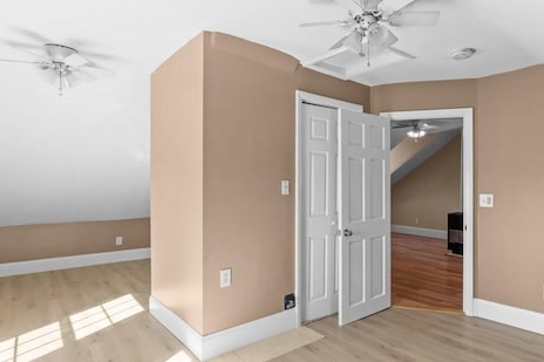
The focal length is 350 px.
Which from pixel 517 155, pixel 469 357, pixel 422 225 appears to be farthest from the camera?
pixel 422 225

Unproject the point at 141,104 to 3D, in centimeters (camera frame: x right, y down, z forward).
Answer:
(-148, -87, 417)

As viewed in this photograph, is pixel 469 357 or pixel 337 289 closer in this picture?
pixel 469 357

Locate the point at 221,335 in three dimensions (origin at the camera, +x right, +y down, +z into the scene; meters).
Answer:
(-0.39, 1.21, 2.77)

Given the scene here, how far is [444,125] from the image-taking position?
253 inches

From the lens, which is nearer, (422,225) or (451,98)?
(451,98)

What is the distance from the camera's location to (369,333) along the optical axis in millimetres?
3059

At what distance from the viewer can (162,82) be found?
349cm

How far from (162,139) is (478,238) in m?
3.34

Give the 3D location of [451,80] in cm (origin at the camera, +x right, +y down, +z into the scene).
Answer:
(191, -107, 354)

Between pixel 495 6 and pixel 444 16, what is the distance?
0.32m

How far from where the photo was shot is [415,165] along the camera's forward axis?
27.9 feet

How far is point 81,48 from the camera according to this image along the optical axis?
10.0 feet

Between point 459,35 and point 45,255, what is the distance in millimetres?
6206

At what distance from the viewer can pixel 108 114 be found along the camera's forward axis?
13.7 feet

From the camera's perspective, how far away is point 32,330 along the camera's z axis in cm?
342

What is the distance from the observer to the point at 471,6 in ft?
6.67

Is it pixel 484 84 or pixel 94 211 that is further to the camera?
pixel 94 211

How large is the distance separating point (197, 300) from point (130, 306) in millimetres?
1598

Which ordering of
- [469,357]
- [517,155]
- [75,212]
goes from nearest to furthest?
[469,357] → [517,155] → [75,212]

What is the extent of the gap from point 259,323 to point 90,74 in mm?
2739

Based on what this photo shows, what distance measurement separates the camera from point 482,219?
3419mm

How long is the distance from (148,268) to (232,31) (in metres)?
4.19
